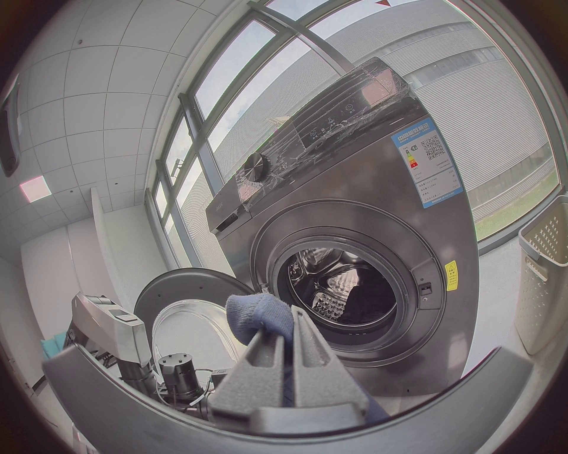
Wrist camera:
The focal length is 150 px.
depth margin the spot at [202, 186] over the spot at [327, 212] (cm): 150.1
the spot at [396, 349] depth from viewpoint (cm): 23.6
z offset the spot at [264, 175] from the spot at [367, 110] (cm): 12.7
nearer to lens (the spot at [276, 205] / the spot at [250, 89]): spot at [276, 205]
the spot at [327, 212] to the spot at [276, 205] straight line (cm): 10.1
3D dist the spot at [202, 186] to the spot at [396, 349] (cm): 213.8
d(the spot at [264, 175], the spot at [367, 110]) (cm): 20.6
